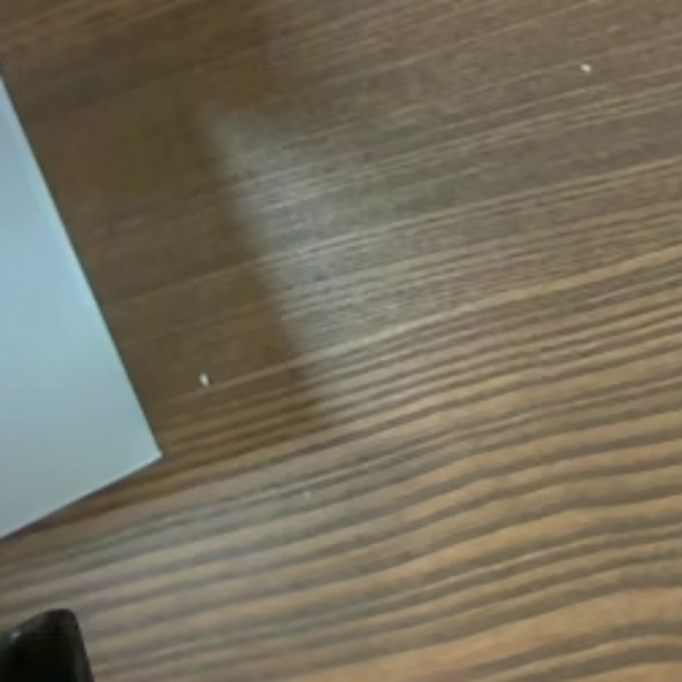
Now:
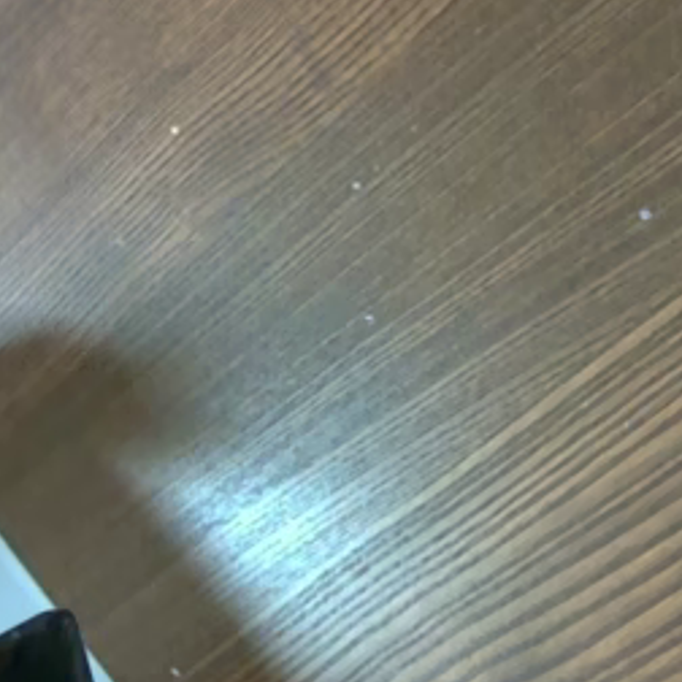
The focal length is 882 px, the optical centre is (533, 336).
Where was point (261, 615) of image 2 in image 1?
[329, 350]
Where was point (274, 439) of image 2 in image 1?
[419, 164]
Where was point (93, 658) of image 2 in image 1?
[107, 335]
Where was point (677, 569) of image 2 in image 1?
out of view
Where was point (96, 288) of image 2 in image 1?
out of view
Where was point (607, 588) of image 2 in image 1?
out of view
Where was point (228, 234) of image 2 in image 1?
out of view
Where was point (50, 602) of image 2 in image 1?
[74, 256]
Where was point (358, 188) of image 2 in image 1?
out of view
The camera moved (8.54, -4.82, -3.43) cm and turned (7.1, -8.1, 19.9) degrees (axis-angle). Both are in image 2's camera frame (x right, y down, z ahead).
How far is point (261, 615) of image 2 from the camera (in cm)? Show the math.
Match in image 1: (329, 350)
Lens distortion: small
Corrected for the turn = (329, 350) rotated by (-7.1, 8.1, -19.9) degrees = (488, 504)
Parallax in x = 488 - 261 = 227 px
Pixels from centre = 488 - 533 = -45 px
Depth = (focal length × move right - pixels from centre × move ahead) / parallax = (882 × 8.54 - (-45) × (-3.43)) / 227 = (7532.28 - 154.35) / 227 = 7377.93 / 227 = 32.5 cm
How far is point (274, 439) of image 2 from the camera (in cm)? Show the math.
Match in image 1: (419, 164)
Lens distortion: small
Corrected for the turn = (419, 164) rotated by (-7.1, 8.1, -19.9) degrees = (511, 301)
Parallax in x = 511 - 274 = 237 px
Pixels from centre = 511 - 533 = -22 px
Depth = (focal length × move right - pixels from centre × move ahead) / parallax = (882 × 8.54 - (-22) × (-3.43)) / 237 = (7532.28 - 75.46) / 237 = 7456.82 / 237 = 31.5 cm
